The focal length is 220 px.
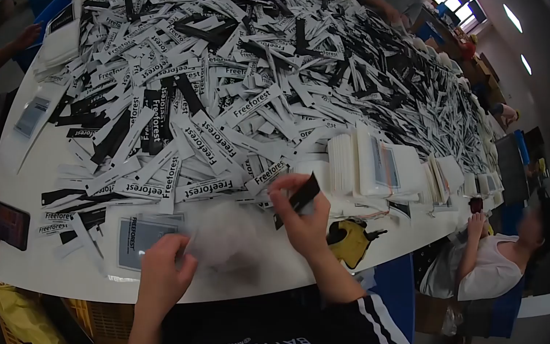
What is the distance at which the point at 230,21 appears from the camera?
438mm

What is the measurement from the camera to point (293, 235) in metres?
0.27

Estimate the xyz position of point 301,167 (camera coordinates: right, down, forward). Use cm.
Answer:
(4.9, -0.8, 42.2)

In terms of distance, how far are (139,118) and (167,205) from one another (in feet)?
0.53

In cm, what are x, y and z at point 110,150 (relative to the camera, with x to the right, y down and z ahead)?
(-28.5, -4.2, 31.1)

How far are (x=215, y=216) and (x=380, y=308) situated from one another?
32.2 centimetres

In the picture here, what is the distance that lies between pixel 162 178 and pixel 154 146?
2.27 inches

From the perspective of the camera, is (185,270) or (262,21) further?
(262,21)

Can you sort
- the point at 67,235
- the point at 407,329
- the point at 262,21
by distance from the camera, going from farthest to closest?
the point at 407,329 → the point at 262,21 → the point at 67,235

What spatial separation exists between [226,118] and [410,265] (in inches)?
29.59

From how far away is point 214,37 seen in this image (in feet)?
1.32

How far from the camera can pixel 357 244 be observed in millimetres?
447

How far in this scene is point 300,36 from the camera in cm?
48.8

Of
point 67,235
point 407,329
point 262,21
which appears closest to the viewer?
point 67,235

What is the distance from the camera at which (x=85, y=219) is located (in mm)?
282

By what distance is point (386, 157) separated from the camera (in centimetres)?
41.0

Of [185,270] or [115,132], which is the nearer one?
[185,270]

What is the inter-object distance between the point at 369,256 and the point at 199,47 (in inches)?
24.84

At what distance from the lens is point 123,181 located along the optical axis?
306mm

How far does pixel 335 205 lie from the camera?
1.370ft

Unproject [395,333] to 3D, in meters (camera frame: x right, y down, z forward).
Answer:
(0.181, 0.225, 0.224)

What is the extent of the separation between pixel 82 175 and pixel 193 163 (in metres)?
0.22

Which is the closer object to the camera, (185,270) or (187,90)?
(185,270)
